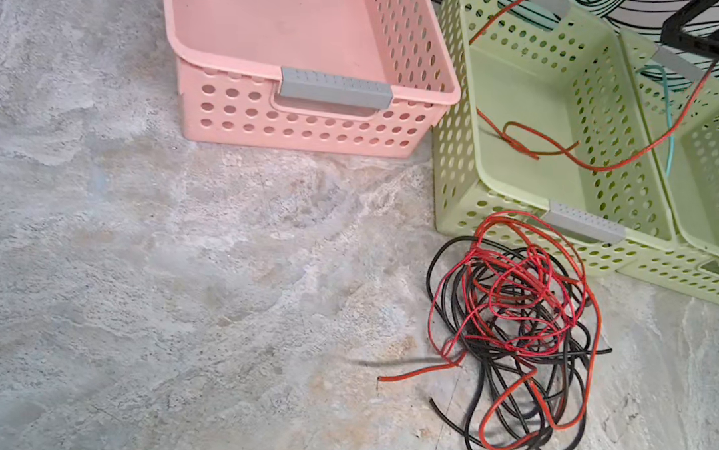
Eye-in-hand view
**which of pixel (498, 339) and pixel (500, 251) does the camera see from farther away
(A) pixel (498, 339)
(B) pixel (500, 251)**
(B) pixel (500, 251)

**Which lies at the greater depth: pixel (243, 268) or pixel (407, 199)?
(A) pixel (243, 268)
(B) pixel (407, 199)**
(B) pixel (407, 199)

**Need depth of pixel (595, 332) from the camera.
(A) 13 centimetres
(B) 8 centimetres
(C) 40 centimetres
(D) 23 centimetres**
(C) 40 centimetres

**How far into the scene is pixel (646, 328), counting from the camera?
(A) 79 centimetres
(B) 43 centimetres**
(B) 43 centimetres

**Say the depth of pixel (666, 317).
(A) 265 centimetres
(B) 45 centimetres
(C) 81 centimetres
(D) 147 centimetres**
(B) 45 centimetres

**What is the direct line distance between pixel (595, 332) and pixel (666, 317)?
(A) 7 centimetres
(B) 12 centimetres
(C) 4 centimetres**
(B) 12 centimetres

